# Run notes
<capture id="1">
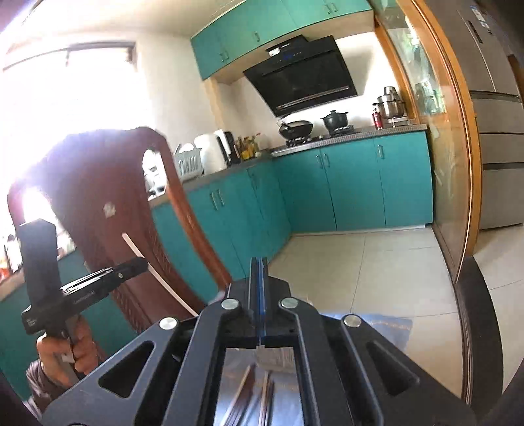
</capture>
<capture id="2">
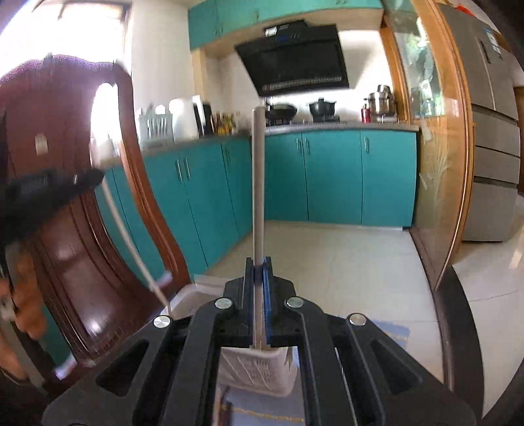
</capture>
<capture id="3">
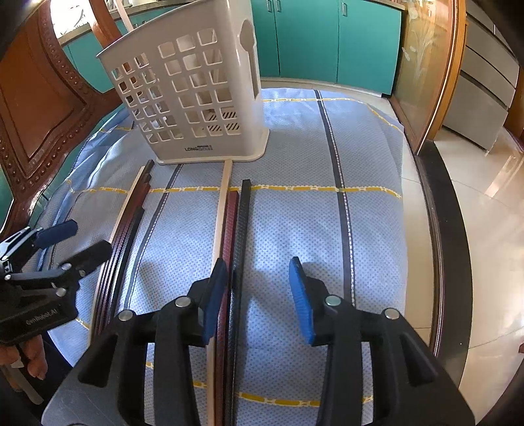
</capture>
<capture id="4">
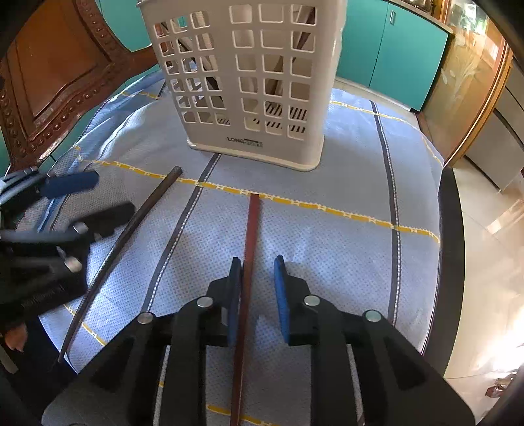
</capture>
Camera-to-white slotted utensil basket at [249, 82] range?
By my estimate, the white slotted utensil basket at [249, 82] is 0.115 metres from the camera.
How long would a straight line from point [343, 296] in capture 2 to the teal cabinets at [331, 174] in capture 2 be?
The distance from point [343, 296] in capture 2 to the teal cabinets at [331, 174] in capture 2 is 0.849 metres.
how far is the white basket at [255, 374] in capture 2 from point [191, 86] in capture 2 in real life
In the real scene, point [191, 86] in capture 2 and the white basket at [255, 374] in capture 2 are separated by 2.001 metres, point to point.
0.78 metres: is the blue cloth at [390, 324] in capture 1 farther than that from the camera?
nope
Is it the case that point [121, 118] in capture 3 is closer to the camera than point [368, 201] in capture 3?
nope
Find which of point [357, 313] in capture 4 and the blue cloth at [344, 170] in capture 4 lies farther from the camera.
Of the two, point [357, 313] in capture 4 and the blue cloth at [344, 170] in capture 4, the farther is the blue cloth at [344, 170] in capture 4.
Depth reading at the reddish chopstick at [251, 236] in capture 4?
The range from the camera to the reddish chopstick at [251, 236] in capture 4 is 0.137 metres.
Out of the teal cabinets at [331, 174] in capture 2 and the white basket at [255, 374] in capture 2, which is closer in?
Of the teal cabinets at [331, 174] in capture 2 and the white basket at [255, 374] in capture 2, the one in front from the camera's view is the white basket.
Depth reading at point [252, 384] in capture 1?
In camera coordinates, point [252, 384] in capture 1 has a depth of 0.301 metres.
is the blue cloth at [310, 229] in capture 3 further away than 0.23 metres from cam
nope
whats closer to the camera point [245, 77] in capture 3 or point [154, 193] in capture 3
Of point [245, 77] in capture 3 and point [154, 193] in capture 3, nearest the camera position is point [245, 77] in capture 3.
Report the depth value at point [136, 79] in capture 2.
The camera depth at point [136, 79] in capture 2 is 1.018 metres.
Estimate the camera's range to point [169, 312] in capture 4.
Measured from the camera, point [169, 312] in capture 4 is 0.111 metres away.
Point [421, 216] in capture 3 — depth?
Along the camera's viewing axis, point [421, 216] in capture 3 is 0.592 metres out.
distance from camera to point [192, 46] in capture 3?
The distance from the camera to point [192, 46] in capture 3 is 0.101 metres.
